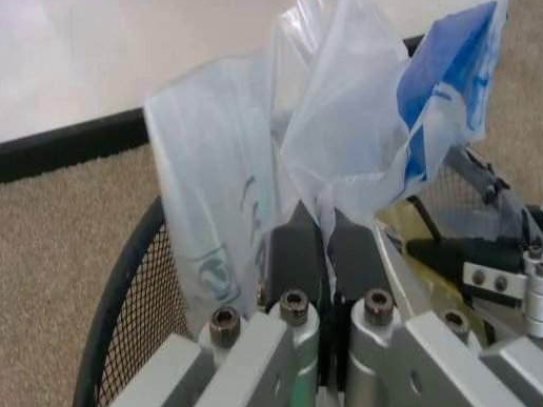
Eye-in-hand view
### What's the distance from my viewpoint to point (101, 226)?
44.2 cm

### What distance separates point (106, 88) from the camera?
41.2 cm

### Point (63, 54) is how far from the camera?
36.8 cm

